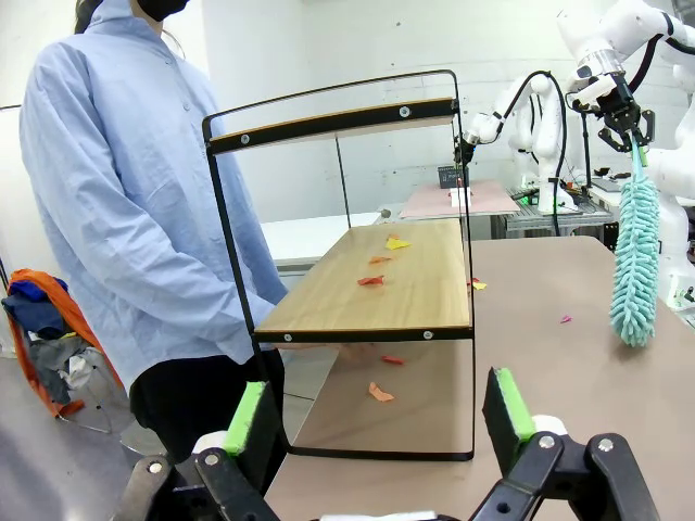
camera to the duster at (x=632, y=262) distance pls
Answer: 17.5 inches
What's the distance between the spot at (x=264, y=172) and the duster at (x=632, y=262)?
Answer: 87.0 inches
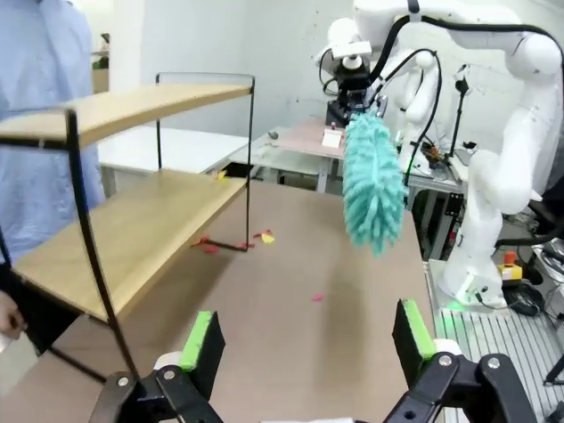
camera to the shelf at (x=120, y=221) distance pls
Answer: 17.5 inches
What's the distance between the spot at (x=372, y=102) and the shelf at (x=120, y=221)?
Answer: 20.1 inches
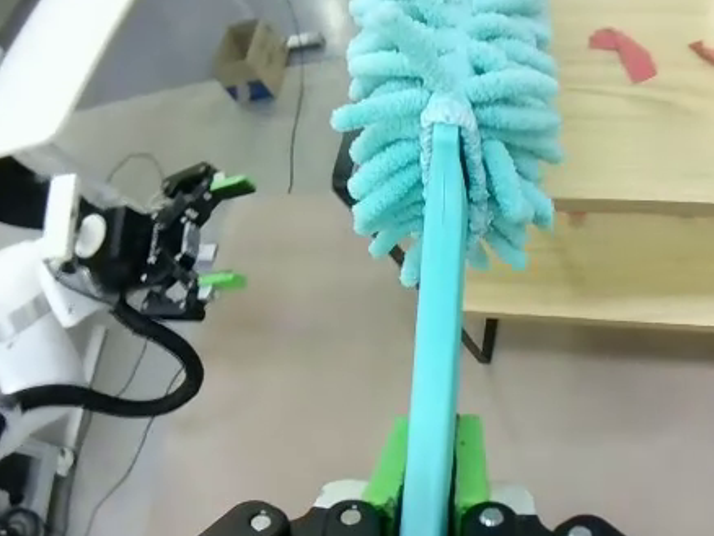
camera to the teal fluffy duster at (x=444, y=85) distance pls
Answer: 5.7 inches
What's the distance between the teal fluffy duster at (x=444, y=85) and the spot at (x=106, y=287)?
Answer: 18.7 inches
